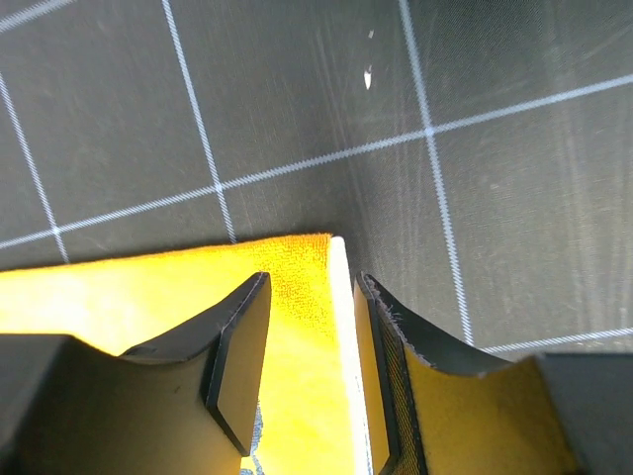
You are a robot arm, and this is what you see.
The straight-line distance between the surface at (133, 195) and the surface at (514, 42) is 195 mm.
The surface at (613, 223) appears at a camera distance of 166 mm.
The distance from the camera to the surface at (189, 387) is 59 mm.
From the lens, the surface at (514, 42) is about 159 mm away.
Seen from the camera, the surface at (511, 175) lies at a depth of 169 mm.
The camera is separated from the surface at (446, 299) by 186 mm.
